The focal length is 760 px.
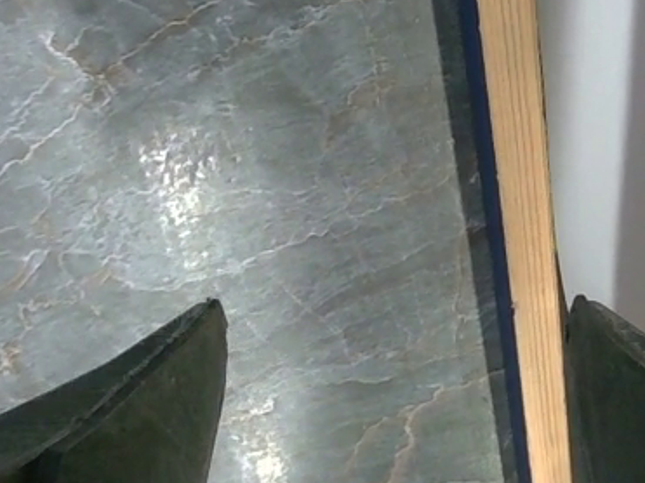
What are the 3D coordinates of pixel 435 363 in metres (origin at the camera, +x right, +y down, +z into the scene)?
(0.039, 0.042, 0.257)

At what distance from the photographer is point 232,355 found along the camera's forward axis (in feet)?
0.797

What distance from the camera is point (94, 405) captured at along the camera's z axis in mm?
96

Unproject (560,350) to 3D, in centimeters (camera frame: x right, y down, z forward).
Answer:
(7.8, 3.5, 23.9)

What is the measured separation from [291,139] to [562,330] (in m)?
0.106

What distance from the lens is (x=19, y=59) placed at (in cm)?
19.1

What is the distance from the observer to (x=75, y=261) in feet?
0.720

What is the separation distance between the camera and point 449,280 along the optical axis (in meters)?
0.241

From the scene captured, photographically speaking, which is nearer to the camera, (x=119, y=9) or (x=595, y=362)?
(x=595, y=362)

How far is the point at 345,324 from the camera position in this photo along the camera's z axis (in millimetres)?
243

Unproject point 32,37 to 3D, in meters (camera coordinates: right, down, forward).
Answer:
(-0.069, -0.049, 0.189)

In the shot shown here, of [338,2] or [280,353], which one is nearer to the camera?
[338,2]

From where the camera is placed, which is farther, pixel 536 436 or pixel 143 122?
pixel 536 436

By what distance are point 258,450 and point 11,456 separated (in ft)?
0.627

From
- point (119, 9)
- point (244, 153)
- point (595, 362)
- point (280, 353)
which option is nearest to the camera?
point (595, 362)

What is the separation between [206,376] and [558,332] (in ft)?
0.455

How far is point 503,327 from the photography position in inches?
9.92

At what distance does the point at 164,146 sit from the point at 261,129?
26 mm

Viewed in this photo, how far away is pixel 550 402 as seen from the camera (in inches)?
9.80

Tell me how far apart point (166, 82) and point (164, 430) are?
11.1cm

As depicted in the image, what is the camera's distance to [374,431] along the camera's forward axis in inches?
10.55

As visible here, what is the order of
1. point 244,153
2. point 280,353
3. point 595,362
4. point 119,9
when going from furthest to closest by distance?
point 280,353, point 244,153, point 119,9, point 595,362

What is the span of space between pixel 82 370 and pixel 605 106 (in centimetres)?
17.7
